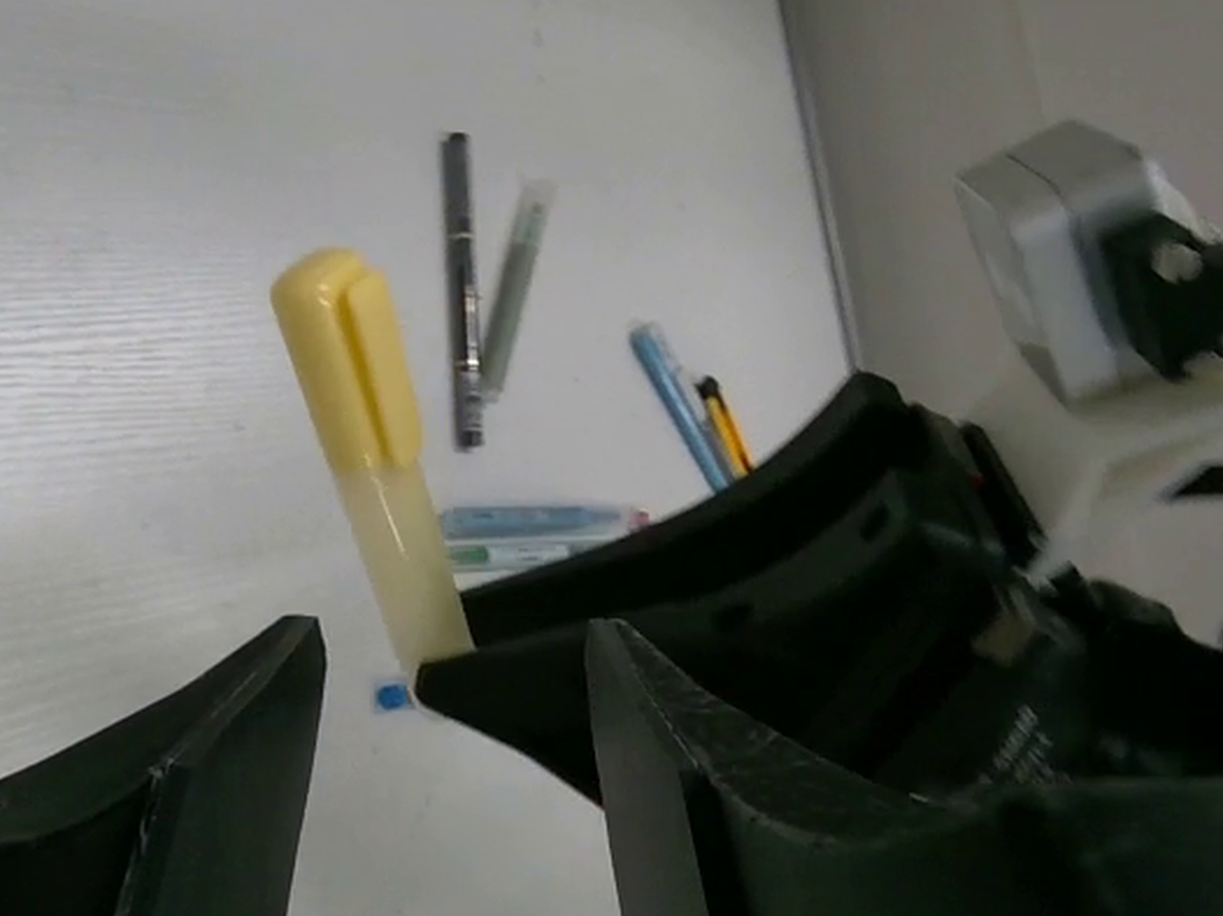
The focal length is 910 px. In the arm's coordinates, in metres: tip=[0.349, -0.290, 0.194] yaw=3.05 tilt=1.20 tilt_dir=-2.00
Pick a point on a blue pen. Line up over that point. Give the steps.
Blue pen: at (673, 401)
Where the gripper would land: (94, 669)
Gap right in the image ~ 0.286 m
Gap up in the image ~ 0.150 m
Image right, in the arm's axes = (cos(yaw), sin(yaw)) = (cos(3.05), sin(3.05)) = (-0.996, 0.091)
Image up, in the arm's axes = (-sin(yaw), cos(yaw)) = (-0.091, -0.996)
Move = gap right * image right + gap up * image up = 0.286 * (-0.996, 0.091) + 0.150 * (-0.091, -0.996) = (-0.299, -0.123) m
Goal = tip + move = (0.349, -0.290) + (-0.299, -0.123) = (0.050, -0.413) m
Distance to move = sqrt((-0.299)**2 + (-0.123)**2) = 0.323 m
Lined up to begin with (within 0.02 m)? 0.323 >= 0.02, so no
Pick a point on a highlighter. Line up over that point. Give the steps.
Highlighter: at (361, 421)
Where the gripper would land: (94, 669)
Gap right in the image ~ 0.007 m
Gap up in the image ~ 0.048 m
Image right, in the arm's axes = (cos(yaw), sin(yaw)) = (cos(3.05), sin(3.05)) = (-0.996, 0.091)
Image up, in the arm's axes = (-sin(yaw), cos(yaw)) = (-0.091, -0.996)
Move = gap right * image right + gap up * image up = 0.007 * (-0.996, 0.091) + 0.048 * (-0.091, -0.996) = (-0.011, -0.047) m
Goal = tip + move = (0.349, -0.290) + (-0.011, -0.047) = (0.338, -0.337) m
Distance to move = sqrt((-0.011)**2 + (-0.047)**2) = 0.048 m
Lined up to begin with (within 0.02 m)? 0.048 >= 0.02, so no
